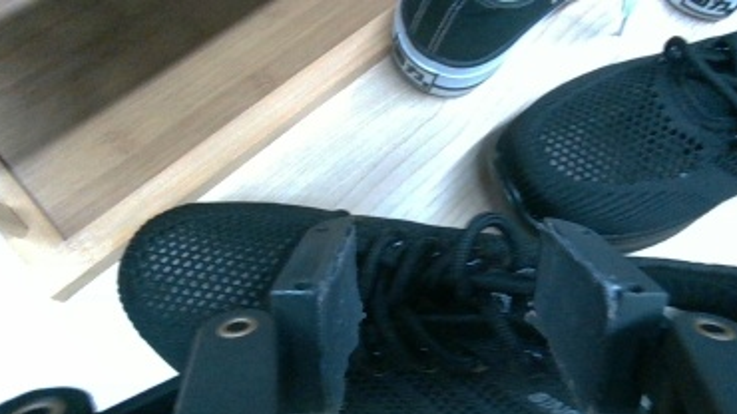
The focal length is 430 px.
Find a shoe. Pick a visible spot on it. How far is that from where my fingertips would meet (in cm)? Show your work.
Where the fingertips would meet: pixel (445, 267), depth ≈ 11.4 cm
Shoe: pixel (692, 124), depth ≈ 19.1 cm
Ahead = object depth − fingertip depth = 19.1 − 11.4 = 7.7 cm
Right of the fingertips ≈ 11.7 cm
Down from the fingertips ≈ -5.9 cm
Straight-line distance = √(ahead² + right² + down²) = √(7.7² + 11.7² + (-5.9)²) = 15.2 cm
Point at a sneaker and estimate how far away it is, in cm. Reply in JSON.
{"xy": [457, 391], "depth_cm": 14.9}
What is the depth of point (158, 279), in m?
0.164
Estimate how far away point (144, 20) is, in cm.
26.3
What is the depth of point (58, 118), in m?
0.239
